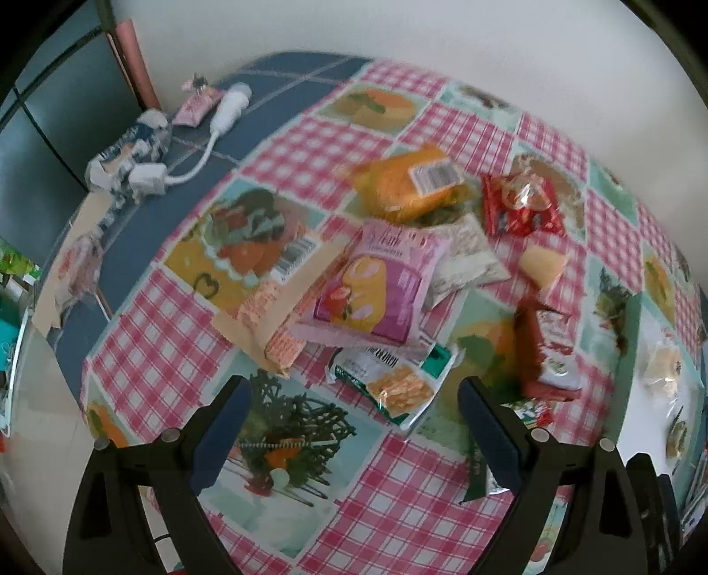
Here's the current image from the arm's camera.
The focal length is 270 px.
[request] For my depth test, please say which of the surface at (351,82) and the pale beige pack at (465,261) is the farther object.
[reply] surface at (351,82)
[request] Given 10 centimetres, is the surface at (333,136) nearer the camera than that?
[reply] no
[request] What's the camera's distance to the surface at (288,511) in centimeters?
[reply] 13.7
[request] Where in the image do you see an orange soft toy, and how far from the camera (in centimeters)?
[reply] not in this picture
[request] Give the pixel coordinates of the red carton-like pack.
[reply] (549,354)
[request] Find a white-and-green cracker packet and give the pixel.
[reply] (393,385)
